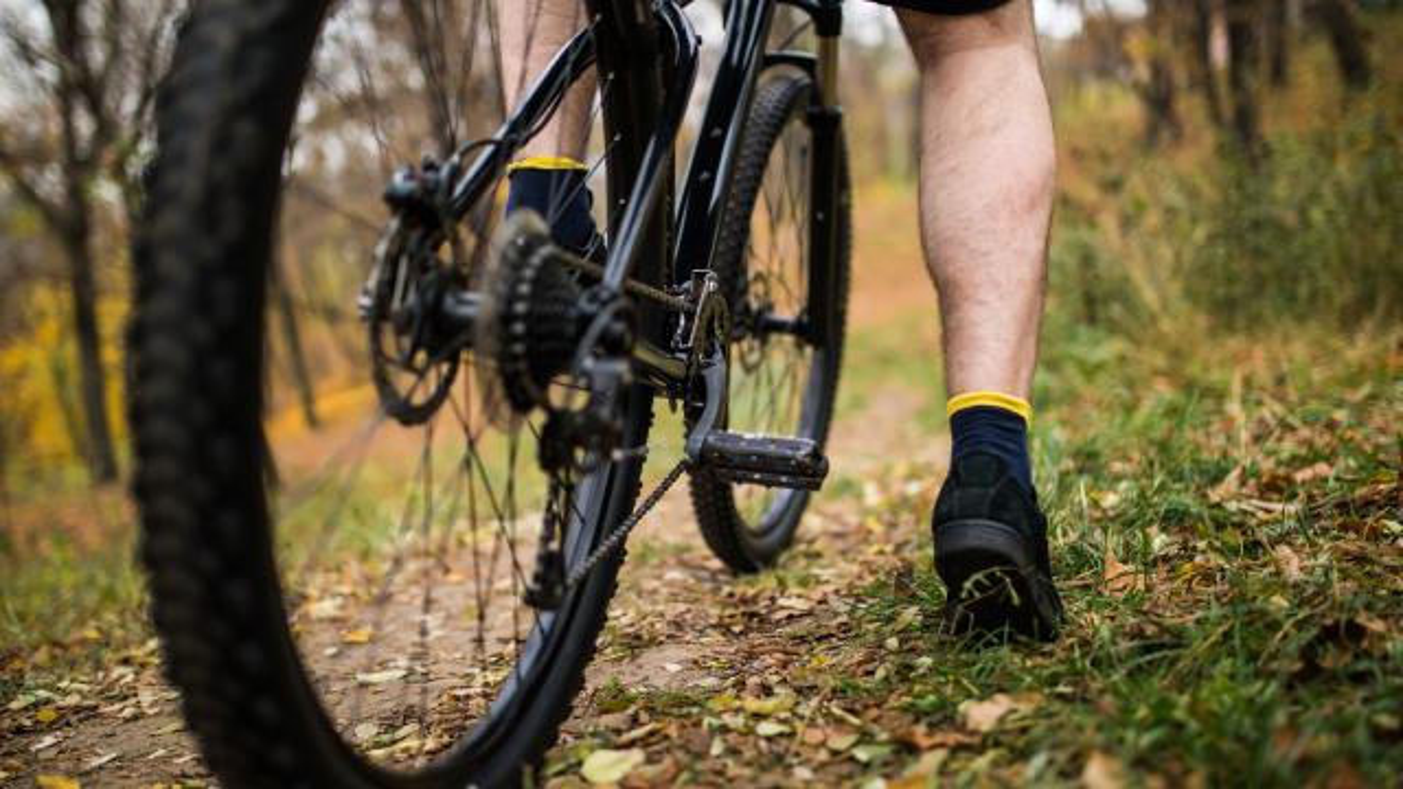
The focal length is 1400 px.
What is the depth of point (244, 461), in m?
0.98
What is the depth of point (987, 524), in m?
1.36
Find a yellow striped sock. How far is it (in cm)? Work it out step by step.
Pixel: (989, 402)
Edge pixels: (948, 402), (1031, 406)
Apparent span = sqrt((1031 - 948)**2 + (406 - 402)**2) = 83 px
Real span ~ 8.6 cm
Depth = focal length * real span / apparent span = 1400 * 8.6 / 83 = 145.1 cm
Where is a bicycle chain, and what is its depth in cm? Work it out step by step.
Pixel: (625, 527)
Edge pixels: (564, 590), (689, 461)
Apparent span = sqrt((689 - 564)**2 + (590 - 461)**2) = 180 px
Real span ~ 17.1 cm
Depth = focal length * real span / apparent span = 1400 * 17.1 / 180 = 133.0 cm
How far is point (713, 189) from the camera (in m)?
1.56
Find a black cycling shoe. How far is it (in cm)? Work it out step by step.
Pixel: (994, 553)
Edge pixels: (970, 454), (1013, 632)
Apparent span = sqrt((1013 - 970)**2 + (632 - 454)**2) = 183 px
Real span ~ 17.9 cm
Depth = focal length * real span / apparent span = 1400 * 17.9 / 183 = 136.9 cm
